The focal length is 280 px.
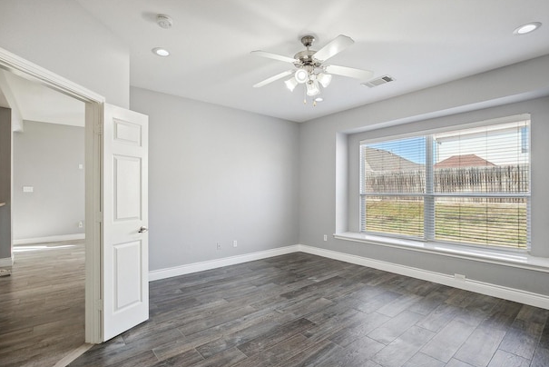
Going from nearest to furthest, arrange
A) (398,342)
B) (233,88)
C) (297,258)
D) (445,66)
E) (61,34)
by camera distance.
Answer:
(61,34), (398,342), (445,66), (233,88), (297,258)

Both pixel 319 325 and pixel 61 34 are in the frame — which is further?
pixel 319 325

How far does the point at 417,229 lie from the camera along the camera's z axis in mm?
4895

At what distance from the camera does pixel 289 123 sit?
6250 mm

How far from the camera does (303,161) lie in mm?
6332

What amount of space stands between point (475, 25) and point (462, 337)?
2.96 metres

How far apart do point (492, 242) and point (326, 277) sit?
246 cm

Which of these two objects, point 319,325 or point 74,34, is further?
point 319,325

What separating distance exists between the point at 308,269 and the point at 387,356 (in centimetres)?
255

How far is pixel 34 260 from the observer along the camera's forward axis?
5409mm

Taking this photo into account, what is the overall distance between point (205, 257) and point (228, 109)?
107 inches

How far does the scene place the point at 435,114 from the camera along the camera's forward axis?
437cm

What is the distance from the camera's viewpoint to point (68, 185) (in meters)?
7.66

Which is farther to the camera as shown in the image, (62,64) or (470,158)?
(470,158)

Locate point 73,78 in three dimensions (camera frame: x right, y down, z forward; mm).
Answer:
(-1640, -852, 2277)

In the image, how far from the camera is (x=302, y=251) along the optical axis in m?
6.25

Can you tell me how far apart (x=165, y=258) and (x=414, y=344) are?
3.54 m

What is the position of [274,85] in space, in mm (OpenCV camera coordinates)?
(1, -1449, 4175)

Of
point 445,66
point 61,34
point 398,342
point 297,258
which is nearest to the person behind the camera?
point 61,34

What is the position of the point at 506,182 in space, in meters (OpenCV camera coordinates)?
(3.26, -0.02, 3.93)

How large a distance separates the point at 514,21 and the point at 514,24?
52mm

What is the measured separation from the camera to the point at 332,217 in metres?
5.67

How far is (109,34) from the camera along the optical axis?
2706 millimetres
